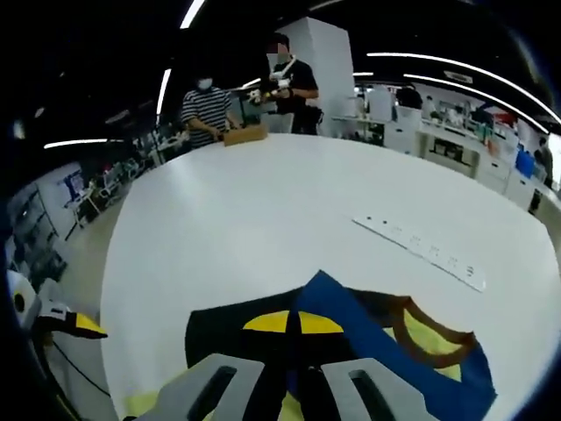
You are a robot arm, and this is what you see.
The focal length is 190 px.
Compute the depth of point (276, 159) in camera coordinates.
735 mm
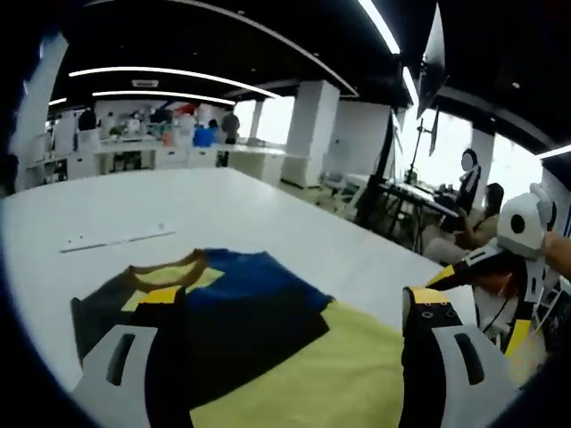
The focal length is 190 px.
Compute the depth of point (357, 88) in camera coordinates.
3758 mm
